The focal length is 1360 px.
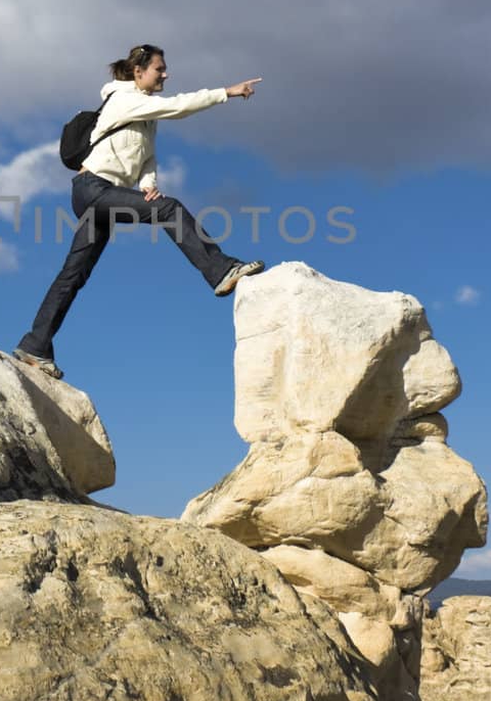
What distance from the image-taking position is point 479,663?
37.4m

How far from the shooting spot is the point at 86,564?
6898 millimetres

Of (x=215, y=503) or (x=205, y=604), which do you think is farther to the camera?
(x=215, y=503)

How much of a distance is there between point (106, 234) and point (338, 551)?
3.10 m

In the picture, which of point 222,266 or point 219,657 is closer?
point 219,657

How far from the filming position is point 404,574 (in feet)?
36.5

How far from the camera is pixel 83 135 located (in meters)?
10.9

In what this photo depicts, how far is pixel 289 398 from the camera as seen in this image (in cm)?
1086

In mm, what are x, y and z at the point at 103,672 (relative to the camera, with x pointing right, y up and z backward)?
(-654, -1469, -6344)

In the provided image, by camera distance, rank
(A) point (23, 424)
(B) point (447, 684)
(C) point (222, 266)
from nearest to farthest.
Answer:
(A) point (23, 424)
(C) point (222, 266)
(B) point (447, 684)

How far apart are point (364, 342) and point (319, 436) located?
0.84 metres

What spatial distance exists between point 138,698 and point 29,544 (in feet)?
3.14

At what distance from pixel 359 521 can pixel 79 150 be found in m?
3.67

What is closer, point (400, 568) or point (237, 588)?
point (237, 588)

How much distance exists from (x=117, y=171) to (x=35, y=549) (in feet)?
15.3

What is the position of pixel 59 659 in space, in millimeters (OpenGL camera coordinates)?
(-844, -1393, -6247)

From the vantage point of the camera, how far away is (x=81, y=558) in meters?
6.91

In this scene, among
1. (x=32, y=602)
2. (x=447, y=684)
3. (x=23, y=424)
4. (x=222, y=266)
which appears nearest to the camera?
(x=32, y=602)

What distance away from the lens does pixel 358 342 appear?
34.8 feet

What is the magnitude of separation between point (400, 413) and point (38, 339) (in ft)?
9.76

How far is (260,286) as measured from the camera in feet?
35.4

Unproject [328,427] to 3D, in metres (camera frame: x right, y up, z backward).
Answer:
(0.64, -0.60, -10.86)

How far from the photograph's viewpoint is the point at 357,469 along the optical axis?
10798 millimetres
